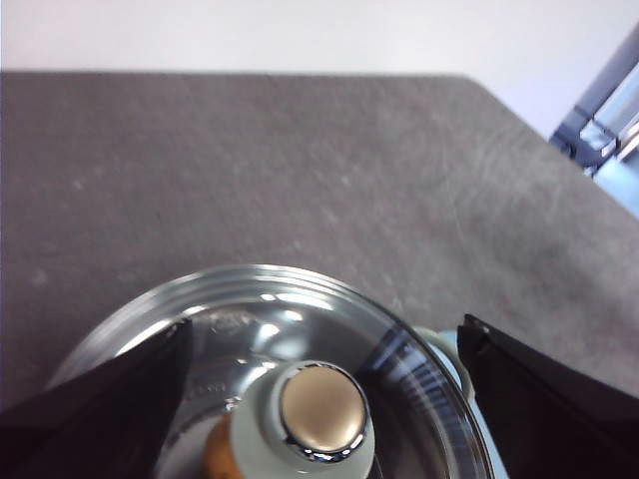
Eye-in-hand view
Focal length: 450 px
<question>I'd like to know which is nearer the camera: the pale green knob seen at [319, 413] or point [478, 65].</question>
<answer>The pale green knob seen at [319, 413].</answer>
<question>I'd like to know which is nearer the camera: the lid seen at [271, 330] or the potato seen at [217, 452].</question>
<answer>The potato.</answer>
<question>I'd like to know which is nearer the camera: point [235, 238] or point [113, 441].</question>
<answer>Point [113, 441].</answer>
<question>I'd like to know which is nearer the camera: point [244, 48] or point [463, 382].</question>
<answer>Point [463, 382].</answer>
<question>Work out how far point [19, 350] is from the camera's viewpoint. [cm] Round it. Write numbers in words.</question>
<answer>Thirty-six centimetres.</answer>
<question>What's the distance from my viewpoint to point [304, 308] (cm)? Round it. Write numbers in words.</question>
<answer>Thirty-three centimetres.</answer>
